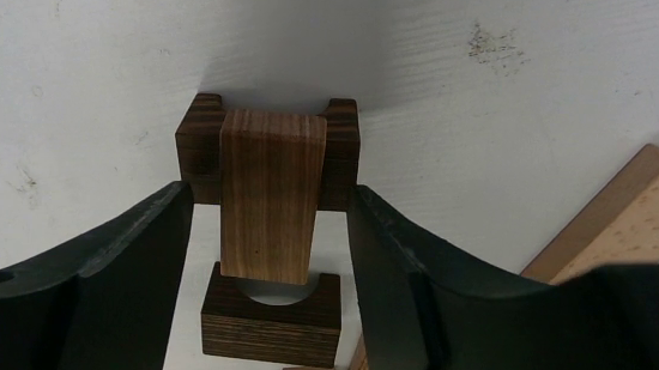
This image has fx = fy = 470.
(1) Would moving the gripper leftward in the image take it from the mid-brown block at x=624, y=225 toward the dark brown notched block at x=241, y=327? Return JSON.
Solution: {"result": "yes"}
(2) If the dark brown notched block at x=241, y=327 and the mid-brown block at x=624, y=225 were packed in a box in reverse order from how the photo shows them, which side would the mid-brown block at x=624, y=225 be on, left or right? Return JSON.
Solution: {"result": "left"}
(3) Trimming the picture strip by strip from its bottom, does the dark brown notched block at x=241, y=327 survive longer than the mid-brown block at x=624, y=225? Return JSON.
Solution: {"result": "no"}
